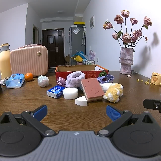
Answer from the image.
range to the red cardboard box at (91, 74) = 55.0 cm.
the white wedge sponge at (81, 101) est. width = 4.3 cm.
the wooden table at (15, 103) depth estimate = 32.6 cm.
